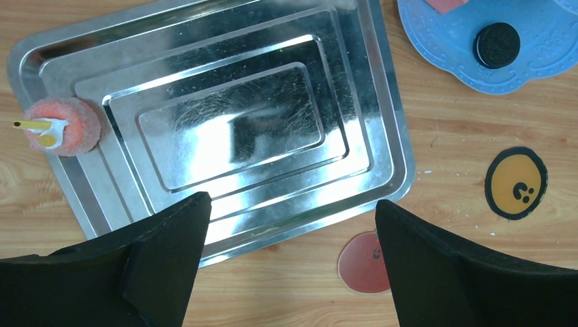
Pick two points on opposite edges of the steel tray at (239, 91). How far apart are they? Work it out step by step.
True span ≈ 34.7 cm
Edges: (52, 168), (394, 75)
Span in pixels = √((394 − 52)² + (168 − 75)²) = 354 px
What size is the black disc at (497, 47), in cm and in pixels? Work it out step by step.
True span ≈ 4.6 cm
Edges: (497, 22), (497, 68)
Span in pixels = 68 − 22 = 46 px
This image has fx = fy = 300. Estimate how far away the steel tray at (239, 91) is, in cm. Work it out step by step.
Depth = focal length × true span / span in pixels = 300 × 34.7 / 354 = 29.4 cm
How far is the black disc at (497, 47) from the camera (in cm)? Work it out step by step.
Depth = focal length × true span / span in pixels = 300 × 4.6 / 46 = 30.0 cm
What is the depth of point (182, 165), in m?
0.30
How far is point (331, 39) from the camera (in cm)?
29.6
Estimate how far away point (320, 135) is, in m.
0.31
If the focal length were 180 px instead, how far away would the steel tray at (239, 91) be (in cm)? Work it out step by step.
Depth = focal length × true span / span in pixels = 180 × 34.7 / 354 = 17.6 cm
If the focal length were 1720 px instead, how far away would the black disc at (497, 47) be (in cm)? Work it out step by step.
Depth = focal length × true span / span in pixels = 1720 × 4.6 / 46 = 172.0 cm
